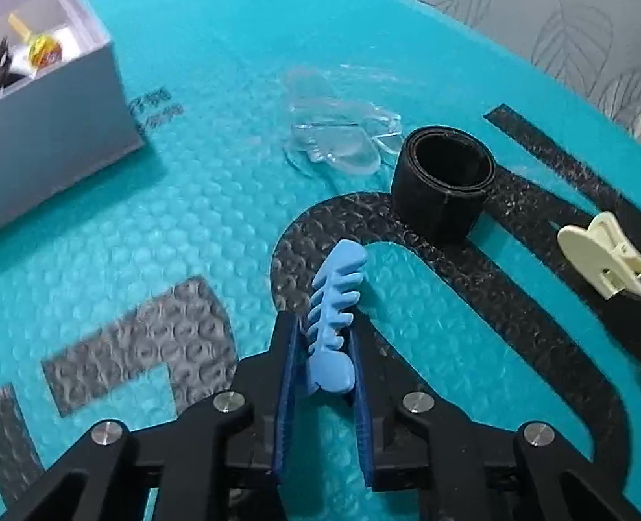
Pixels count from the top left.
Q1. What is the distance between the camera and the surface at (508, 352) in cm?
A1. 13.1

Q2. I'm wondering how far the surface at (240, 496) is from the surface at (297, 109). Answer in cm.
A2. 17.4

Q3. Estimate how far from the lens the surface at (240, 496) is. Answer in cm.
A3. 10.1

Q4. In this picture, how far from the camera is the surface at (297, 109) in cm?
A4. 19.4

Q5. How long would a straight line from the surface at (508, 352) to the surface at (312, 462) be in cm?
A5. 7.8

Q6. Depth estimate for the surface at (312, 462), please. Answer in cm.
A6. 10.9

